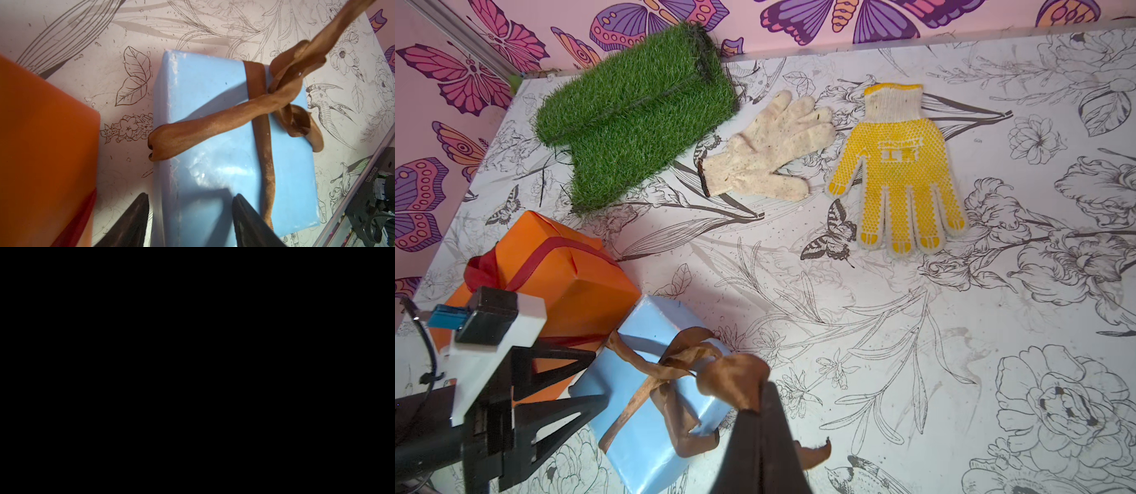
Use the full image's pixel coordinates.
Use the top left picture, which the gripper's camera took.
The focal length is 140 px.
The distance from the camera to the brown ribbon near 203,126 is 8.8 cm.
The light blue gift box near 203,89 appears at a camera distance of 9.8 cm.
In camera coordinates, the spot at 184,106 has a depth of 9.2 cm.
The spot at 306,157 lies at roughly 12.5 cm from the camera.
Of the spot at 94,222 and the spot at 194,91, the one in front from the camera's view is the spot at 194,91.
